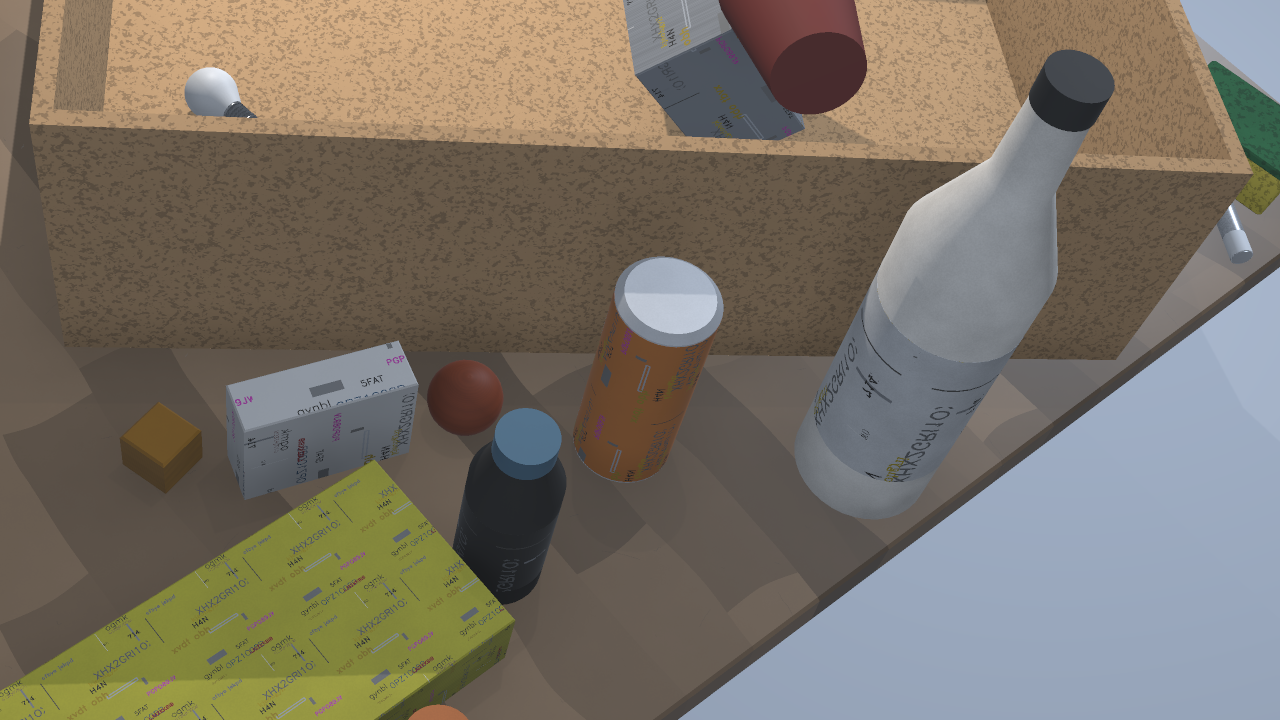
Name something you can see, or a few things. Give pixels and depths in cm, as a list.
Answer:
- battery [1234, 236]: 105.1 cm
- ball [465, 397]: 84.1 cm

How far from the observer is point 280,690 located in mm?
728

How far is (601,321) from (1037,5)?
0.395 meters

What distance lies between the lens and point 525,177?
2.584 feet

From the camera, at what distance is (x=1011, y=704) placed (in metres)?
1.864

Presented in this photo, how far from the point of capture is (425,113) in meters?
0.992

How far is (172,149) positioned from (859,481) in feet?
1.253

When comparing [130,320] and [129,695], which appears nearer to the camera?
[129,695]

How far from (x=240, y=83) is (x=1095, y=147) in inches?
20.28

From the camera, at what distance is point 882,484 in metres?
0.860

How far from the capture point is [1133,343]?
3.278ft

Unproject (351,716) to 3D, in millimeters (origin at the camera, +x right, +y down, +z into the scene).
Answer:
(-127, 158, 727)

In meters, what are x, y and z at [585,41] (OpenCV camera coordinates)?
(-0.035, -0.204, 1.054)

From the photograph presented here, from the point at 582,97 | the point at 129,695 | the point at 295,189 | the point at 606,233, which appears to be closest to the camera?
the point at 129,695

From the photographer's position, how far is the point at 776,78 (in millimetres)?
841

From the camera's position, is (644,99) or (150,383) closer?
(150,383)

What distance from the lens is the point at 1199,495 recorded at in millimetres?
2086

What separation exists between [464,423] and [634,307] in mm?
129
